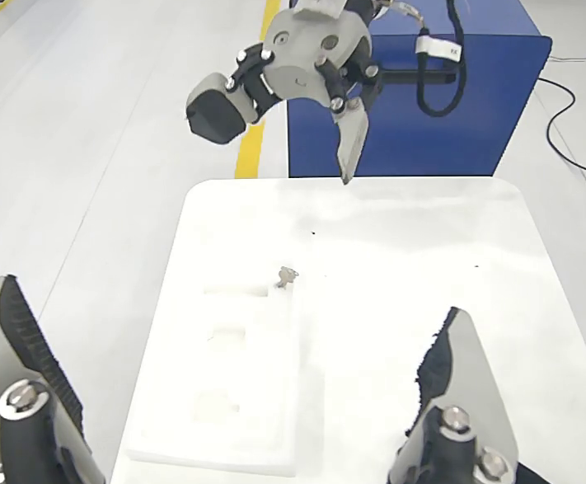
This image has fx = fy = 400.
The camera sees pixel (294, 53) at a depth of 0.294m.
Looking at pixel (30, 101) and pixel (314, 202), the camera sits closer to pixel (314, 202).
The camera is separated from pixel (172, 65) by 2.364m.
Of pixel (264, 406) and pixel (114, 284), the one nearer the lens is pixel (264, 406).
